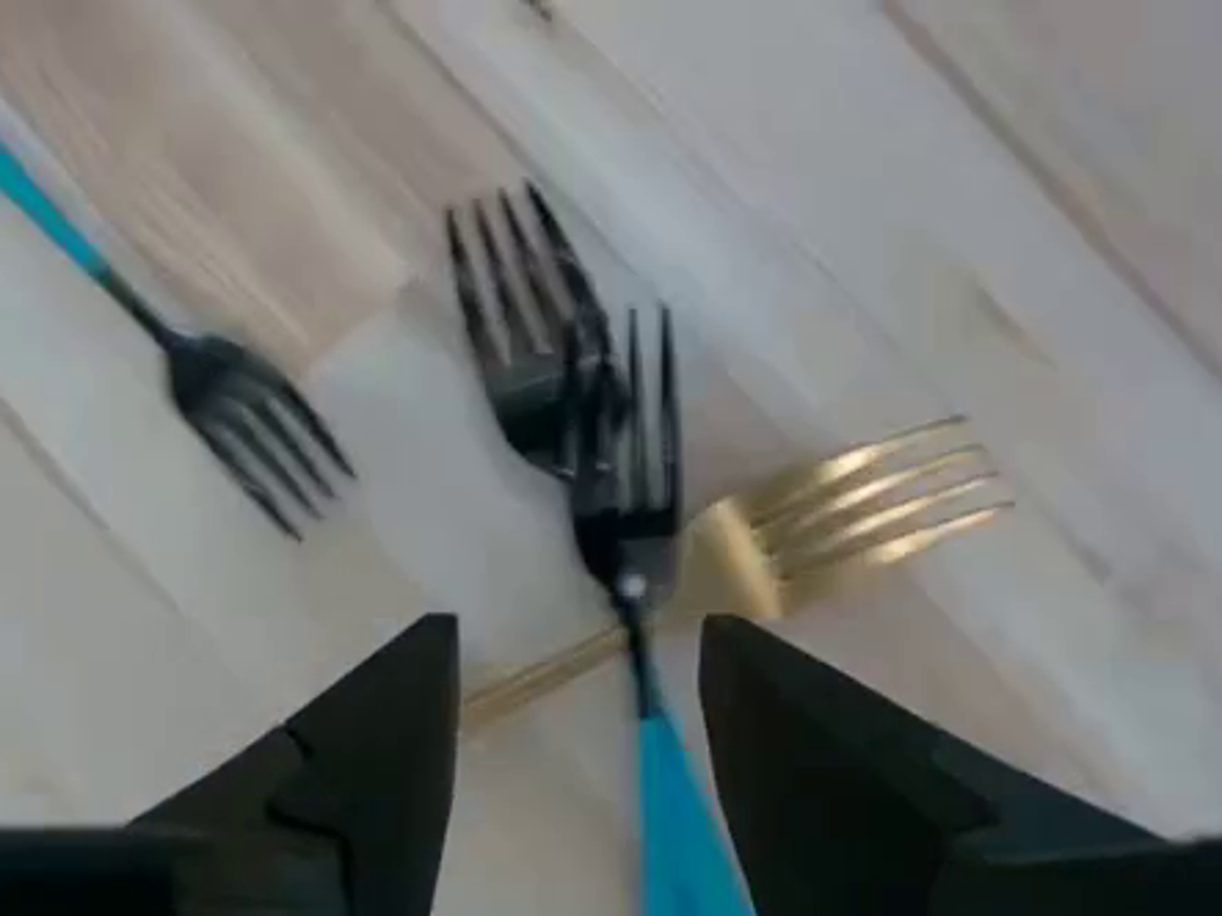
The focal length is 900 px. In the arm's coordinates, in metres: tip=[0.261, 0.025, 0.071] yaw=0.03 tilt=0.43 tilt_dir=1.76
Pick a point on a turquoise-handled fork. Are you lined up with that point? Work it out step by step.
Turquoise-handled fork: pixel (630, 594)
Going straight down, the gripper lands at: (577, 612)
Offset right in the picture ≈ 0.011 m
Offset up in the picture ≈ 0.004 m
Picture right, in the arm's axes = (cos(yaw), sin(yaw)) = (cos(0.03), sin(0.03)) = (1.000, 0.030)
Picture up, in the arm's axes = (-sin(yaw), cos(yaw)) = (-0.030, 1.000)
Move = offset right × picture right + offset up × picture up = 0.011 × (1.000, 0.030) + 0.004 × (-0.030, 1.000) = (0.011, 0.004) m
Target = tip + move = (0.261, 0.025) + (0.011, 0.004) = (0.272, 0.029) m
Length of the move = √(0.011² + 0.004²) = 0.012 m
Lined up (within 0.02 m)? 0.012 < 0.02, so yes
